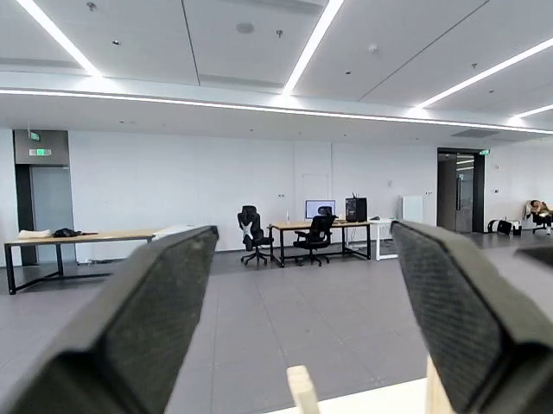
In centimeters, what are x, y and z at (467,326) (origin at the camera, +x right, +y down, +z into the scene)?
(4.1, 2.4, 6.0)

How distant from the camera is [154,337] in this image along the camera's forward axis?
62mm

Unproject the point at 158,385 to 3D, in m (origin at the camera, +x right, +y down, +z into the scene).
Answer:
(-0.031, 0.040, 0.063)

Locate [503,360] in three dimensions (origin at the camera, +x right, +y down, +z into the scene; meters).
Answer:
(0.042, 0.027, 0.050)

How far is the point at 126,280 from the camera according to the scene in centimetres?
6.0

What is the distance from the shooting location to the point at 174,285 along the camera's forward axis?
0.233ft

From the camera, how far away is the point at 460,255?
0.214 feet

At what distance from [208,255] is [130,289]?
3.5 cm

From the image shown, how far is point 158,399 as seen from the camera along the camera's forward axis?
0.063 meters

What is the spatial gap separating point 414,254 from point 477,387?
3.5cm

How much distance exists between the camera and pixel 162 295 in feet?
0.216

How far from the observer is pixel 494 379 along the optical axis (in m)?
0.052

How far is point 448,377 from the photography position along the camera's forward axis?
66 mm

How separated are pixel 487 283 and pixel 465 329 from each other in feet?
0.039

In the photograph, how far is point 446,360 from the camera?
6.7 cm

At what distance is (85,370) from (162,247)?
0.029 metres
